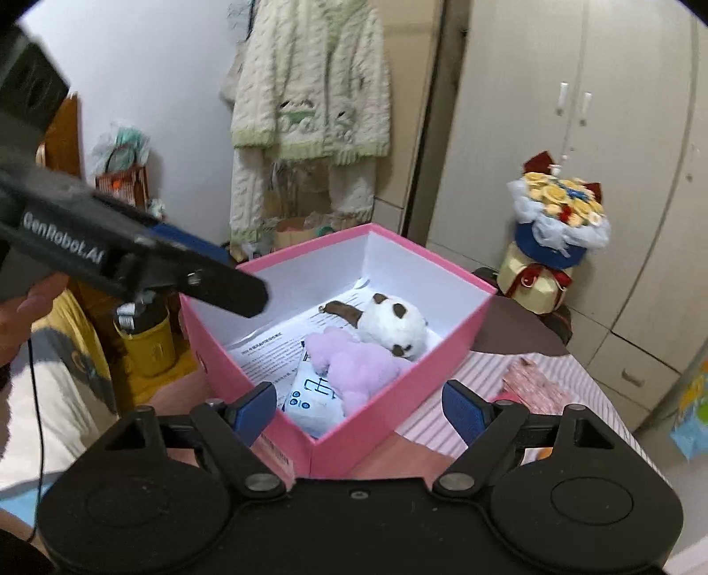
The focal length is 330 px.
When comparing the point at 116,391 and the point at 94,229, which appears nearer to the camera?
the point at 94,229

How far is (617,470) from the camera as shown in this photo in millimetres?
46

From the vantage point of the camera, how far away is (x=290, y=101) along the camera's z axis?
2.682 feet

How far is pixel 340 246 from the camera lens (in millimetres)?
437

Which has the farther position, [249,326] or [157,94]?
[157,94]

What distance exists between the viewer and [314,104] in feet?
2.797

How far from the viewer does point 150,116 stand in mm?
987

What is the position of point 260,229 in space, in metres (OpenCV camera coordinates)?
(-0.336, -0.289, 1.085)

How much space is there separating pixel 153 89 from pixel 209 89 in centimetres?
26.4

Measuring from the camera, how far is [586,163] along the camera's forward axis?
68.1 centimetres

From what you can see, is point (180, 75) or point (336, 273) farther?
point (180, 75)

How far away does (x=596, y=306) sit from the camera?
0.825m

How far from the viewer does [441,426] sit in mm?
337

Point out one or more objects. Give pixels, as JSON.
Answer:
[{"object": "box", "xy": [367, 425]}]

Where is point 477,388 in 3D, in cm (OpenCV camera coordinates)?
(14.9, 9.4, 38.5)

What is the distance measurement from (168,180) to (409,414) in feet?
4.765

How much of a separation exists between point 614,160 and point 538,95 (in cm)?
27.8

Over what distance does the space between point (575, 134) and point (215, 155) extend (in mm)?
1454
